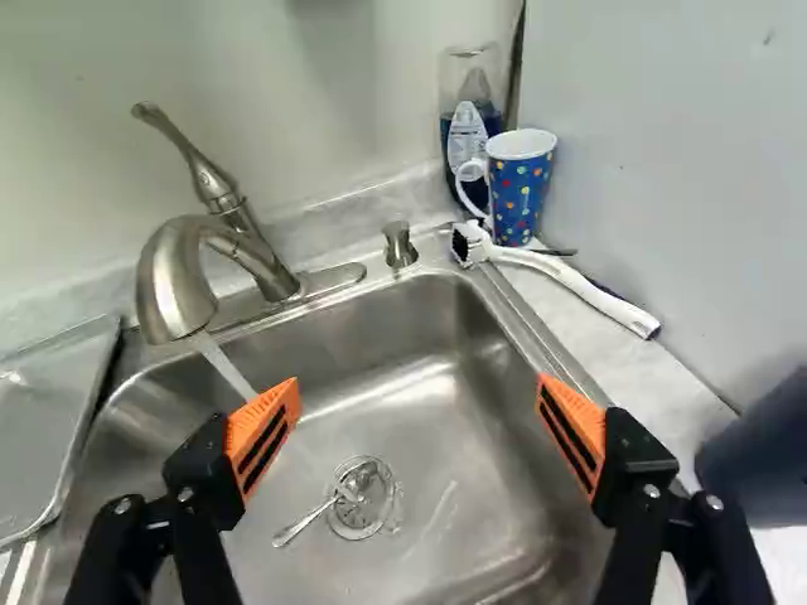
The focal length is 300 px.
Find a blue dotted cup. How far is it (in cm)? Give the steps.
Pixel: (520, 195)
Opposite edges: (457, 174), (545, 192)
Size in pixels = √((545 − 457)² + (192 − 174)²) = 90 px
Actual size ≈ 12.3 cm
Distance from the camera = focal length × actual size / size in pixels = 300 × 12.3 / 90 = 41.0 cm
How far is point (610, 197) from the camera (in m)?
0.331
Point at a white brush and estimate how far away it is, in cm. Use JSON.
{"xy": [568, 275], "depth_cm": 38.3}
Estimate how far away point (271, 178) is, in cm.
44.5
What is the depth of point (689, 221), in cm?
25.9
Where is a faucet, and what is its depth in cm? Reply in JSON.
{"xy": [177, 284], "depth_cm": 20.4}
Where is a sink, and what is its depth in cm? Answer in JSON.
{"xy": [440, 366], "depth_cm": 55.4}
